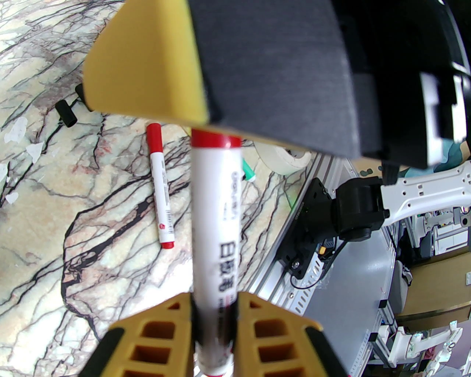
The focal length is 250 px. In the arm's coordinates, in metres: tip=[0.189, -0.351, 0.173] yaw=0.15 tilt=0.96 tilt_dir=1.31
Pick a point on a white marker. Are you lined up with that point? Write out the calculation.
White marker: at (216, 220)
Going straight down, the gripper lands at: (121, 279)
Offset right in the image ~ -0.013 m (as if seen from straight overhead; perspective puts the point's pixel right of the landing spot)
Offset up in the image ~ 0.023 m
Image right, in the arm's axes = (cos(yaw), sin(yaw)) = (cos(0.15), sin(0.15)) = (0.989, 0.149)
Image up, in the arm's axes = (-sin(yaw), cos(yaw)) = (-0.149, 0.989)
Move = offset right * image right + offset up * image up = -0.013 * (0.989, 0.149) + 0.023 * (-0.149, 0.989) = (-0.016, 0.021) m
Target = tip + move = (0.189, -0.351) + (-0.016, 0.021) = (0.173, -0.330) m
Distance to move = sqrt((-0.016)**2 + 0.021**2) = 0.026 m
Lined up (within 0.02 m)? 0.026 >= 0.02, so no
